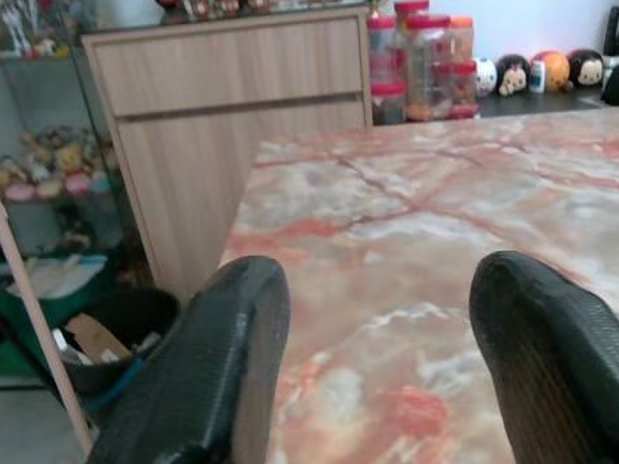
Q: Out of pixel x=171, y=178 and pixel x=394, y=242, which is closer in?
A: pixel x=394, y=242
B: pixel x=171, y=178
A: A
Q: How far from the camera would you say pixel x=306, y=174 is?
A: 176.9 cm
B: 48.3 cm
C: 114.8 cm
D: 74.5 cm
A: D
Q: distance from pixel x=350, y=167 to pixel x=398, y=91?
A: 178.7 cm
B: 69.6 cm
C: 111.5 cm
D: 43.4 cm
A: B
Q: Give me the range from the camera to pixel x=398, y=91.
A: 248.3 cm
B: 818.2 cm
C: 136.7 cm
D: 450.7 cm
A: C
